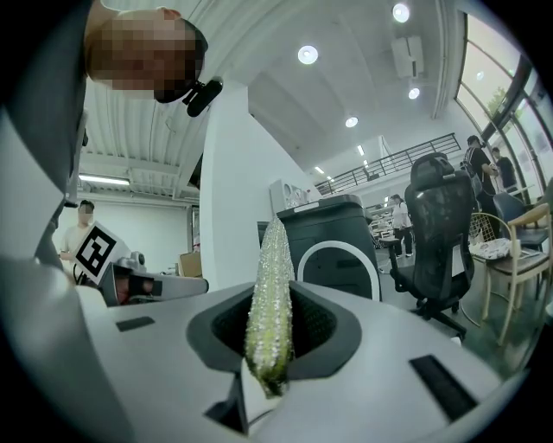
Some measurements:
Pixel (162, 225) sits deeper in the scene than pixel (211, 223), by 210.7 cm.
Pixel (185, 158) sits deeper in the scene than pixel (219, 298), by 179.6 cm.
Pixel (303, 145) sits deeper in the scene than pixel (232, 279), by 500.8 cm.
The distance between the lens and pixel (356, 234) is 57.3 cm.
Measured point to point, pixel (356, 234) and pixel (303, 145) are 609.6 cm apart.
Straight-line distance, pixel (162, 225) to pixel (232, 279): 335.7 cm.
